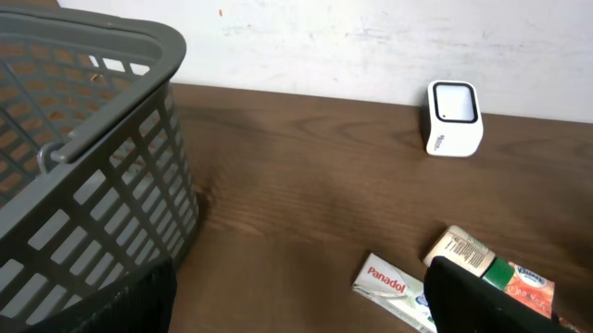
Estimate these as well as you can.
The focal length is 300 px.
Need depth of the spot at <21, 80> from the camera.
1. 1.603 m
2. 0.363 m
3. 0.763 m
2

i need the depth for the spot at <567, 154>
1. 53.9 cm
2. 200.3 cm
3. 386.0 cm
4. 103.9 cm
1

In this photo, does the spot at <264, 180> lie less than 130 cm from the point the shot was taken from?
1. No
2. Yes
2

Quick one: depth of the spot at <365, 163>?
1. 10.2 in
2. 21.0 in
2

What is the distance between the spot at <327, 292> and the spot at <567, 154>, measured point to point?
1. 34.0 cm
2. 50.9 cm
2

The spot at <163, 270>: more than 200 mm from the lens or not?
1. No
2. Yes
1

